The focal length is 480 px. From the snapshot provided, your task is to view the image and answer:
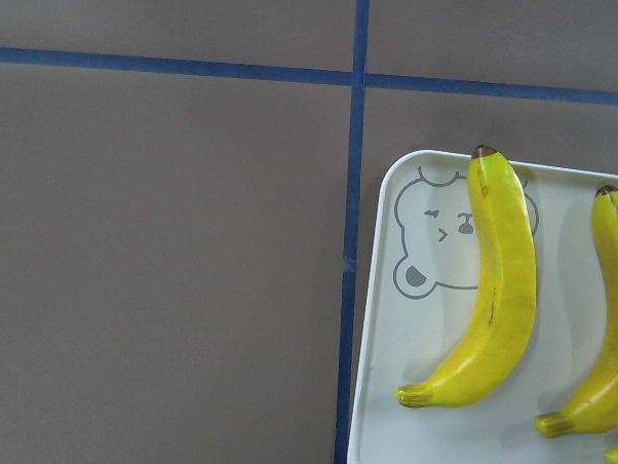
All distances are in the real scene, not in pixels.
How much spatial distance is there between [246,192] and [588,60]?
0.279m

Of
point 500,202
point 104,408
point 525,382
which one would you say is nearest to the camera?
point 500,202

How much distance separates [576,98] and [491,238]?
0.441 feet

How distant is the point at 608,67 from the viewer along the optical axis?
362mm

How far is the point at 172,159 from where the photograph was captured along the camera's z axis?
33.8 centimetres

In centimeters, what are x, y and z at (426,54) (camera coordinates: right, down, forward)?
(8.6, -13.0, 34.9)

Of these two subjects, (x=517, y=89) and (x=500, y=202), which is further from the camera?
(x=517, y=89)

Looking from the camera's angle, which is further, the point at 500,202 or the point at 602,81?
the point at 602,81

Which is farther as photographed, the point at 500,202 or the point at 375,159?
the point at 375,159

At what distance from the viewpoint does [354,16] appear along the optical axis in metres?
0.342

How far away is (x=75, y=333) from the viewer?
340 millimetres

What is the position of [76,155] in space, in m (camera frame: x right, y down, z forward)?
(-0.161, -0.053, 0.332)

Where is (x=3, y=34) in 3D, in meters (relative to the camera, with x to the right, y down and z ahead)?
(-0.206, -0.133, 0.323)

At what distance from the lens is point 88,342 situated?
0.341 metres

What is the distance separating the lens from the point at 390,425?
1.188 feet

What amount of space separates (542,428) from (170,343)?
0.925 ft

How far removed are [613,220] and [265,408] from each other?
29.0 cm

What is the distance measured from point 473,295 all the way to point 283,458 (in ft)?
0.621

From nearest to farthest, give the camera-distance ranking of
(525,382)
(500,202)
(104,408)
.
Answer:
(500,202)
(104,408)
(525,382)

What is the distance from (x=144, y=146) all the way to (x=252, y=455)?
23.9cm

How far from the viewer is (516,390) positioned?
371 mm

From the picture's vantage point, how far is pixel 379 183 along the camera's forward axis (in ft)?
1.157

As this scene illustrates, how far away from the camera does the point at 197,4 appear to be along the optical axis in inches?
13.06
